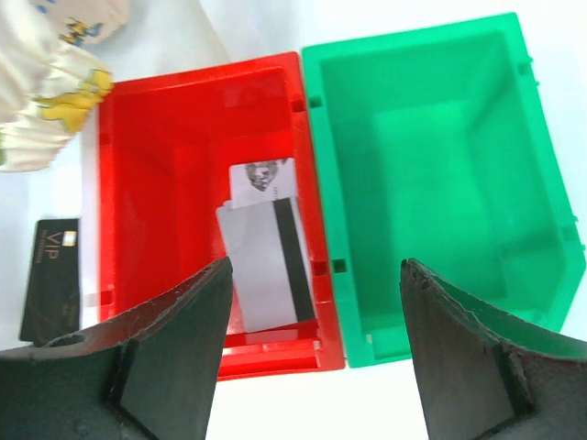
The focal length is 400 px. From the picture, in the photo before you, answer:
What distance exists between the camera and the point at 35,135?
182 mm

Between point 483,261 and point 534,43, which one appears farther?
point 534,43

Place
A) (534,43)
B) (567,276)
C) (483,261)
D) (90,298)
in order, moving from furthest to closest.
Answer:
(534,43)
(483,261)
(90,298)
(567,276)

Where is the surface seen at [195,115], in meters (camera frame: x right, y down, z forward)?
(-0.064, -0.069, 0.266)

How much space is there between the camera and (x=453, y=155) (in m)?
0.27

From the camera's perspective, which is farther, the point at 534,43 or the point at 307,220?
the point at 534,43

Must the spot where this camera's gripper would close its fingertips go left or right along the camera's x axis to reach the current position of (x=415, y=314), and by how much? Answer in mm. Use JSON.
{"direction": "right", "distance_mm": 30}

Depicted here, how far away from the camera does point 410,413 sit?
24.9cm

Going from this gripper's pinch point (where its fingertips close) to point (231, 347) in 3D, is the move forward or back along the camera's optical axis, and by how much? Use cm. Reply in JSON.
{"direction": "forward", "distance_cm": 7.9}

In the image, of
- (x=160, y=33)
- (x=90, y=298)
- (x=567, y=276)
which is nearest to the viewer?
(x=567, y=276)

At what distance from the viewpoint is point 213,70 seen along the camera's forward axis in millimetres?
234

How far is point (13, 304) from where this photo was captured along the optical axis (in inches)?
11.61

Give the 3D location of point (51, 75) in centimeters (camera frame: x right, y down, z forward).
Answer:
(-9.5, -5.7, 16.1)

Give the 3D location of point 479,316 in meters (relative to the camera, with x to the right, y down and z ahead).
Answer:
(0.042, 0.022, 0.086)

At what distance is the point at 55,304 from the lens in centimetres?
29.4

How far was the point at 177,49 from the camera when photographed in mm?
324

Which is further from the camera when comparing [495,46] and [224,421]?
[224,421]

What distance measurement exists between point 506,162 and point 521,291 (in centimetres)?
7.8

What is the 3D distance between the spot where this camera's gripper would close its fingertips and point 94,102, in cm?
12.5

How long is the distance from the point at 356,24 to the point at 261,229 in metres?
0.18

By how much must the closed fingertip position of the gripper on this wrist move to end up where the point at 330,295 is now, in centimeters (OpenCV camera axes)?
(1.0, 2.0, 4.5)

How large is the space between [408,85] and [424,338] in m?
0.19

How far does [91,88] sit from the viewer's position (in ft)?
0.58

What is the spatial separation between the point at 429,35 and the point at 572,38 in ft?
0.48

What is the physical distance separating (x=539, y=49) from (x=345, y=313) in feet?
0.81

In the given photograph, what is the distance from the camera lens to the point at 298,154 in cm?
21.1

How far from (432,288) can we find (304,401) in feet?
0.61
